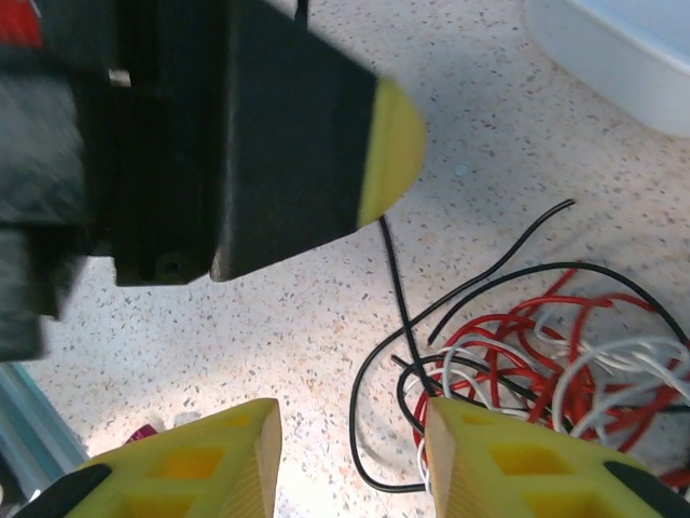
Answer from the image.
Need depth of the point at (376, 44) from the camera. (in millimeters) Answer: about 292 millimeters
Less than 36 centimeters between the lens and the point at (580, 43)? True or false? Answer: true
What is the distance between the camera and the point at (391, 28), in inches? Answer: about 11.5 inches
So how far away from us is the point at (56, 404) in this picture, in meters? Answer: about 0.284 meters
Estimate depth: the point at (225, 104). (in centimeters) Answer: about 8.1 centimeters
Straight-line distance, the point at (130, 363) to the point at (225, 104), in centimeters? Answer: about 24.9 centimeters
